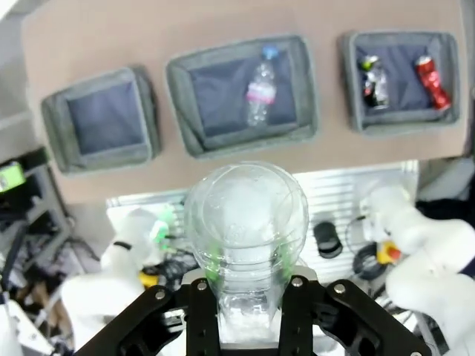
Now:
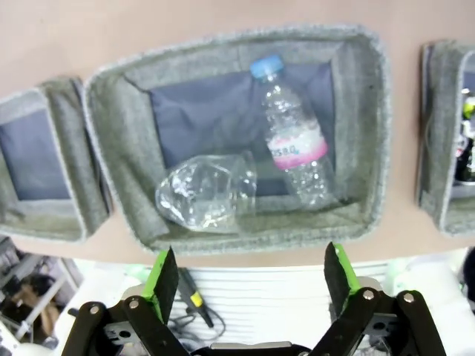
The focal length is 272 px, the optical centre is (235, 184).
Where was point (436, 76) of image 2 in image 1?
[344, 51]
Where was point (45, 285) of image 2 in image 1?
[57, 281]
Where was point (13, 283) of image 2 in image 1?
[35, 268]
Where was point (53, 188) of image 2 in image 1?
[116, 139]
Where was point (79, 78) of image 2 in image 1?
[144, 66]
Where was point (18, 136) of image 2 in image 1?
[90, 105]
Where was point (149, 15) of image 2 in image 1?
[188, 30]
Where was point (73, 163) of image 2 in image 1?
[145, 112]
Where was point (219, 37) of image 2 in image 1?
[232, 42]
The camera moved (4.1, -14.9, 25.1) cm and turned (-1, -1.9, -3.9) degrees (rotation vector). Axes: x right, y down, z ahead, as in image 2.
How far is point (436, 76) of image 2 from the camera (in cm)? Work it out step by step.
Same point in image 1: (344, 51)
Lens distortion: too large to triangulate
Estimated depth: about 21.7 cm
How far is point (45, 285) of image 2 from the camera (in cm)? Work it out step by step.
Same point in image 1: (57, 281)
Lens distortion: too large to triangulate
Estimated depth: about 204.0 cm
